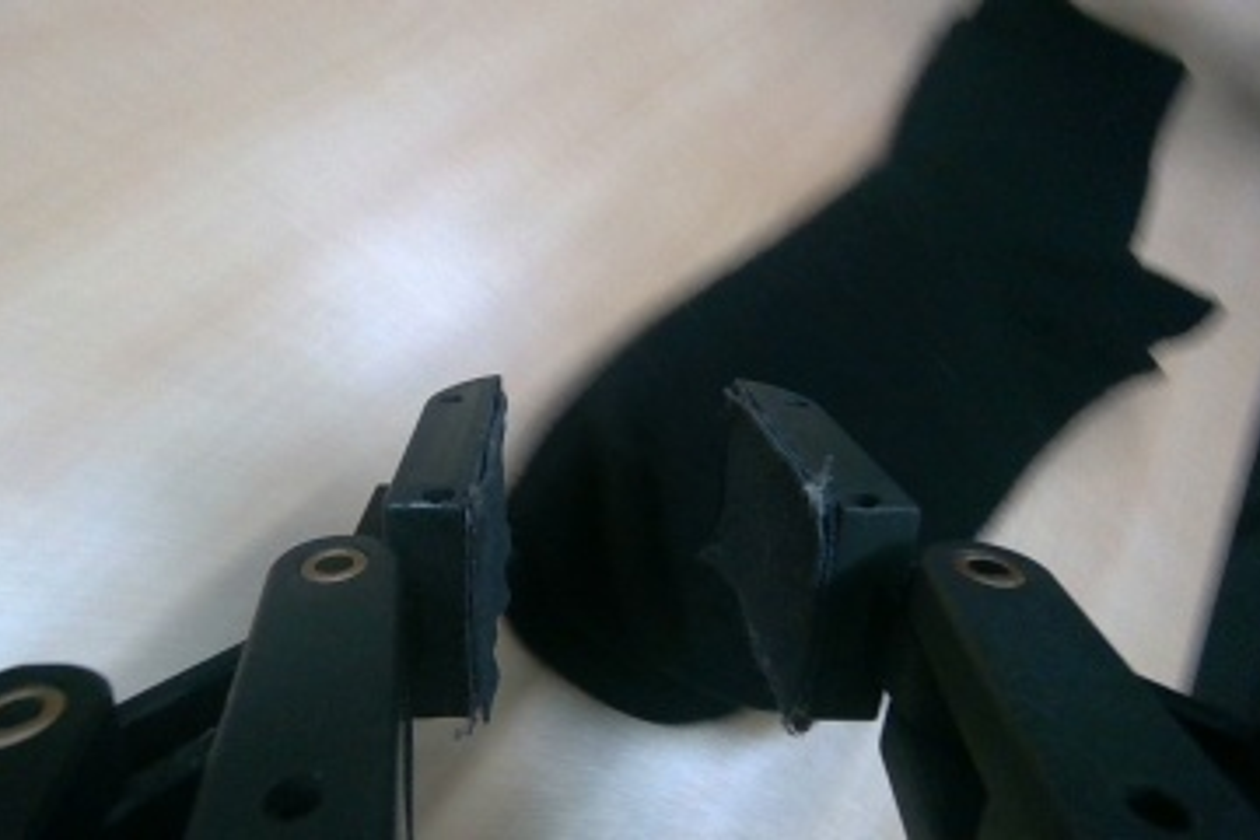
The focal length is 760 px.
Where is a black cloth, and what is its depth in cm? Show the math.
Location: (957, 306)
Opposite edges: (756, 256), (995, 502)
Span in the image = sqrt((995 - 756)^2 + (502 - 256)^2) = 343 px
True span: about 8.1 cm
Distance from the camera = focal length * true span / span in the image = 760 * 8.1 / 343 = 17.9 cm
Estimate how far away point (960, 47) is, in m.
0.261
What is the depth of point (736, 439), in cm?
10.3
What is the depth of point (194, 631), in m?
0.126
